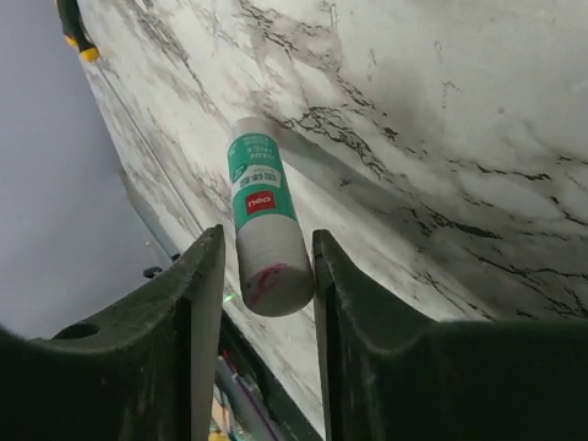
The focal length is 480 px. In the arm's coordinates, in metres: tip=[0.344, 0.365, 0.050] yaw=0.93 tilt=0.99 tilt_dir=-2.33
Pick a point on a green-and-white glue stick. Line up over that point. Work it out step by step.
Green-and-white glue stick: pixel (259, 207)
Spot straight below the gripper: (351, 196)
Offset right in the image ≈ -0.006 m
Offset up in the image ≈ 0.009 m (as if seen from straight overhead; perspective puts the point's pixel below the landing spot)
Image right, in the arm's axes = (cos(yaw), sin(yaw)) = (cos(0.93), sin(0.93)) = (0.598, 0.802)
Image up, in the arm's axes = (-sin(yaw), cos(yaw)) = (-0.802, 0.598)
Move = offset right · image right + offset up · image up = -0.006 · (0.598, 0.802) + 0.009 · (-0.802, 0.598) = (-0.011, 0.001) m
Target = tip + move = (0.344, 0.365) + (-0.011, 0.001) = (0.333, 0.366) m
Length of the move = √((-0.011)² + 0.001²) = 0.011 m
Lined up before the move (within 0.02 m)? 0.011 < 0.02, so yes
